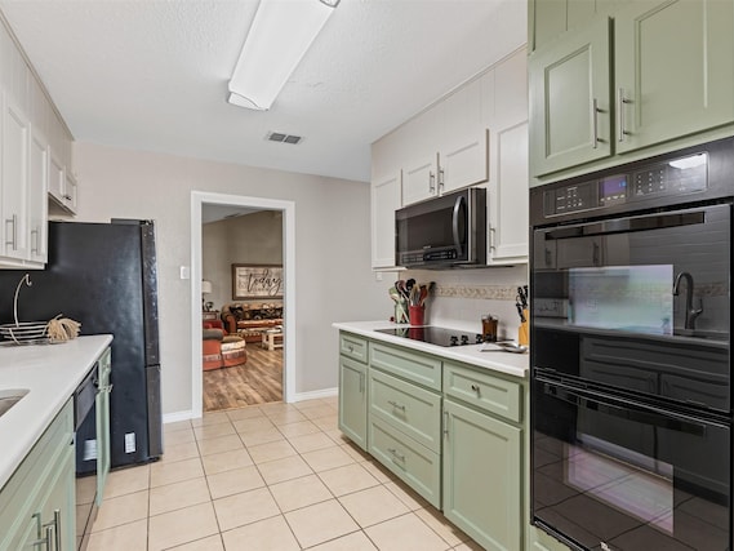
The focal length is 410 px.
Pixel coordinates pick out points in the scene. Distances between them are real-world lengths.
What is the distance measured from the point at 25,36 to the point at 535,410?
2.74 meters

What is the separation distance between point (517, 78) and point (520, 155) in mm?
387

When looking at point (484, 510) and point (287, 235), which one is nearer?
point (484, 510)

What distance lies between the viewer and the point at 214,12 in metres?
1.72

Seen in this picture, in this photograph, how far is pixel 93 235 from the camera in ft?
8.63

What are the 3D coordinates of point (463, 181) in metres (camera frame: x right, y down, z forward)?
(0.55, -0.54, 2.37)

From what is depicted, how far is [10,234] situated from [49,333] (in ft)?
2.58

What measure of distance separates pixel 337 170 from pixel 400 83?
1909 mm

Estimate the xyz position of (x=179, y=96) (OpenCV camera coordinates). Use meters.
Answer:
(-1.14, -1.09, 2.50)

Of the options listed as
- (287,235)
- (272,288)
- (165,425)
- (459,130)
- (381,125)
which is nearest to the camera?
(459,130)

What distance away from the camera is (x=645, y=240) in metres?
1.17

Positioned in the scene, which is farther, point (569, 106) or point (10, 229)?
point (10, 229)

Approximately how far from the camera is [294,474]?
2.65 meters

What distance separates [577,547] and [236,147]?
3397 mm

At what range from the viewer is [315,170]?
4219mm

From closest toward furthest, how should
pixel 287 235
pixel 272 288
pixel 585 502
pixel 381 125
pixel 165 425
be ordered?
pixel 585 502
pixel 381 125
pixel 165 425
pixel 287 235
pixel 272 288

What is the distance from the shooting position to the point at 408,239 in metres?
2.76

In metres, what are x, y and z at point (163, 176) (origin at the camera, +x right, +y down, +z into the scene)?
(-1.81, -0.88, 3.63)

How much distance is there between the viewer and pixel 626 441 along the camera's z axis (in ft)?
4.03

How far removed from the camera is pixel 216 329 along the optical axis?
6123mm

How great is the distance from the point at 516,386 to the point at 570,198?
74 cm

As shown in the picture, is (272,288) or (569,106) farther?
(272,288)

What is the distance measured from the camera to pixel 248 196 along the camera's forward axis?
401 centimetres
